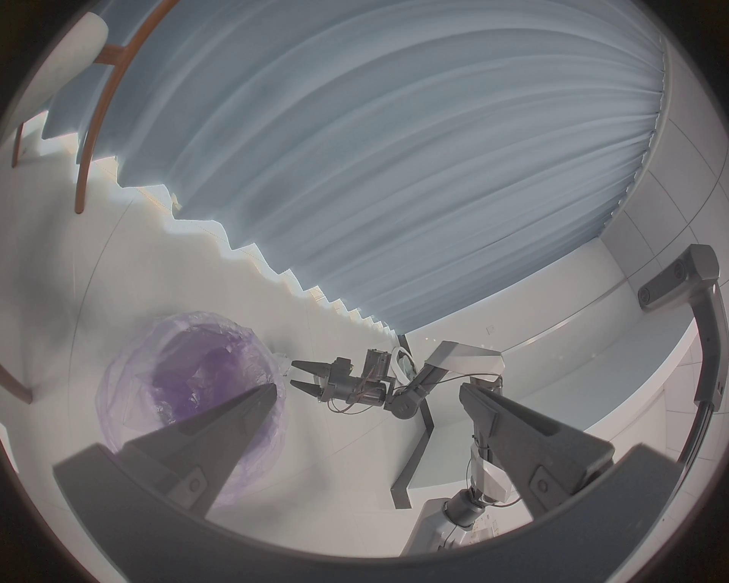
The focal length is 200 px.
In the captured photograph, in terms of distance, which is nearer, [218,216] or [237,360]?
[237,360]

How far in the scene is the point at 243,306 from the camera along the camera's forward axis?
23.35 inches

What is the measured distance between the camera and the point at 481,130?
442 mm

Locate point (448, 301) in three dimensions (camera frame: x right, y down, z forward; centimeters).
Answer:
(70.2, 7.9, 156.8)

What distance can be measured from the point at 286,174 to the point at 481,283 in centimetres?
148.6

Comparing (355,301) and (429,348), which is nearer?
(355,301)

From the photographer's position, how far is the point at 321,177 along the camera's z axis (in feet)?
1.555

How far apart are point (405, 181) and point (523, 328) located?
1830 mm

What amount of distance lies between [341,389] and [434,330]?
1.784 metres

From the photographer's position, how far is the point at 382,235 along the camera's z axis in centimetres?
76.9

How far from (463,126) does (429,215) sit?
1.091 feet

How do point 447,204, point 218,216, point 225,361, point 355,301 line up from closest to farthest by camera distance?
point 225,361, point 218,216, point 447,204, point 355,301

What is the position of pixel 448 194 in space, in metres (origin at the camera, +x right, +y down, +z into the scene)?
(0.301, -0.353, 0.632)

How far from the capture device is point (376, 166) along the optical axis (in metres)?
0.549

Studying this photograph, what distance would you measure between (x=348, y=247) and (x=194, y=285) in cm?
56.6

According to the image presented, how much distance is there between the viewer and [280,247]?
0.712m

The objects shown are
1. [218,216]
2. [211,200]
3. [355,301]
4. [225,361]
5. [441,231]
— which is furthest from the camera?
[355,301]

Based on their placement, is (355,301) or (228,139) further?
(355,301)

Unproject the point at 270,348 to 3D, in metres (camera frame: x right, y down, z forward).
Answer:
(-0.326, 0.193, 0.629)

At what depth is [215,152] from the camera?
32.4cm

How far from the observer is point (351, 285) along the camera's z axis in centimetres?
104.2

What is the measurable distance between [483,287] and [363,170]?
1.429 metres

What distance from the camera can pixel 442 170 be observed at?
54.3 centimetres
